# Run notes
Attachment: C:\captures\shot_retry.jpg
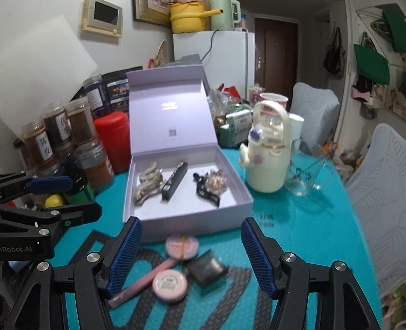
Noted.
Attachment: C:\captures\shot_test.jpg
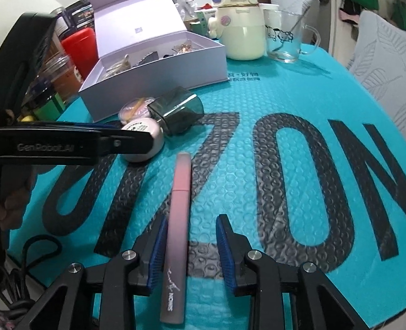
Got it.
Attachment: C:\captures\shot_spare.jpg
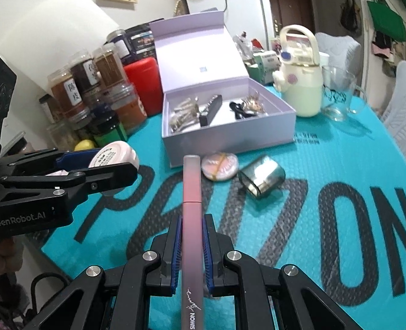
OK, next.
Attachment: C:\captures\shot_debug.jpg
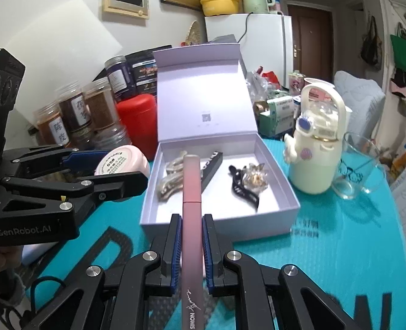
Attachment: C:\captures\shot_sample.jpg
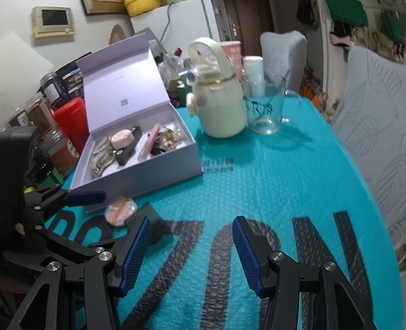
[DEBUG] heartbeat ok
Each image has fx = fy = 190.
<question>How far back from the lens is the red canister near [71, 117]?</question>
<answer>It's roughly 384 millimeters from the lens.</answer>
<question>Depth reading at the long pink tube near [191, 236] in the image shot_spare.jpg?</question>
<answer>Somewhere near 106 millimeters.</answer>
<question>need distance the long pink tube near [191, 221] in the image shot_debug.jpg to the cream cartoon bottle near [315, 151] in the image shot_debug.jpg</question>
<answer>Approximately 242 millimeters.</answer>
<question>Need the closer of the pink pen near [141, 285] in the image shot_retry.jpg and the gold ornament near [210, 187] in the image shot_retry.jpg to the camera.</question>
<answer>The pink pen, it seems.</answer>
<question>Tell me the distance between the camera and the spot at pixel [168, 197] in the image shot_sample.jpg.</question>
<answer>I'd say 277 millimeters.</answer>
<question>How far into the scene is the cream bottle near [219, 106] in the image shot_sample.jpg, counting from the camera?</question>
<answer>316 millimeters from the camera.</answer>
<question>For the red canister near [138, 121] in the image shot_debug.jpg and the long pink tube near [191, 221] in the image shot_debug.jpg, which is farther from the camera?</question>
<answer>The red canister is further.</answer>
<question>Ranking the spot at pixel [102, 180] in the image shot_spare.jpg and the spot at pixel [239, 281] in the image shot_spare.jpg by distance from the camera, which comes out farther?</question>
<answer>It would be the spot at pixel [102, 180] in the image shot_spare.jpg.</answer>
